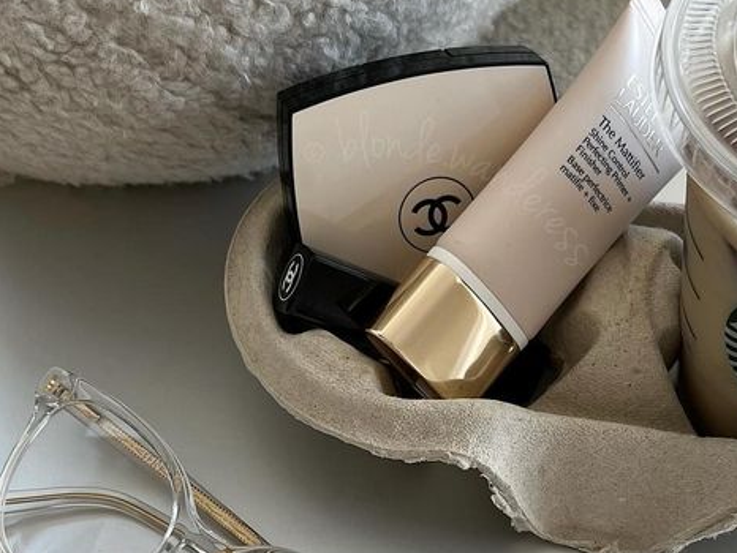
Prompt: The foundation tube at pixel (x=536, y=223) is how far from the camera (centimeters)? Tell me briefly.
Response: The depth of the foundation tube at pixel (x=536, y=223) is 52.1 centimeters.

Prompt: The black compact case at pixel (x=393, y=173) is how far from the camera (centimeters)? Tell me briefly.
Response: The depth of the black compact case at pixel (x=393, y=173) is 53.7 centimeters.

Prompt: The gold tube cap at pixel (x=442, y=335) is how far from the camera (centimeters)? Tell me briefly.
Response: The depth of the gold tube cap at pixel (x=442, y=335) is 51.4 centimeters.

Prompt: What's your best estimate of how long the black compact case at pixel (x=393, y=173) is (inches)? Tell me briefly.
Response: The real-world length of the black compact case at pixel (x=393, y=173) comes to approximately 3.6 inches.

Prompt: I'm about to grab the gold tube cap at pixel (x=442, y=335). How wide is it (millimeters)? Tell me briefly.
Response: The gold tube cap at pixel (x=442, y=335) measures 33 millimeters across.

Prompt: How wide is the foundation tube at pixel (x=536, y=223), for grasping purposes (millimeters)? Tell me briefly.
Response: The estimated width of the foundation tube at pixel (x=536, y=223) is 33 millimeters.

